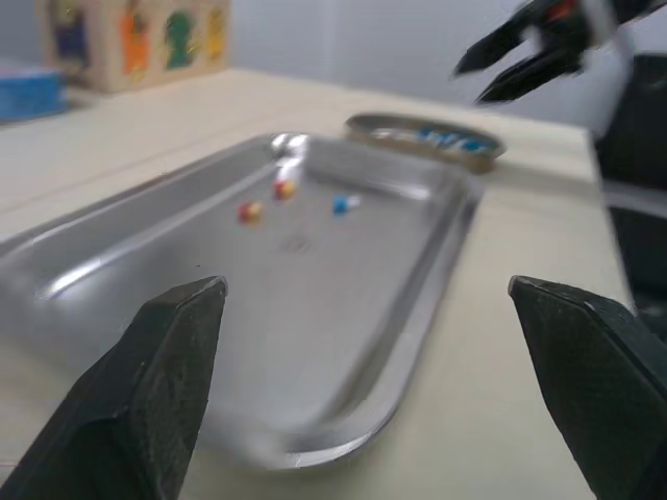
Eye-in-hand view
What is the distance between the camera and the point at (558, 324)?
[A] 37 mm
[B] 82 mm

B

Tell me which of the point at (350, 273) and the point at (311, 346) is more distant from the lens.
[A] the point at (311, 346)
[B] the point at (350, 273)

B

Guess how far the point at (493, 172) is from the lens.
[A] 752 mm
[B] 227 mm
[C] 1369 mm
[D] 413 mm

D

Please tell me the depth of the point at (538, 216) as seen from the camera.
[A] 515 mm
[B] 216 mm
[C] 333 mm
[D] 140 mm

C

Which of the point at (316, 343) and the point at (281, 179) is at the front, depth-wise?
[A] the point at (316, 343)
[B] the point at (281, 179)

A

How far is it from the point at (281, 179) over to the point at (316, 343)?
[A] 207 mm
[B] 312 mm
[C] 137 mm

A

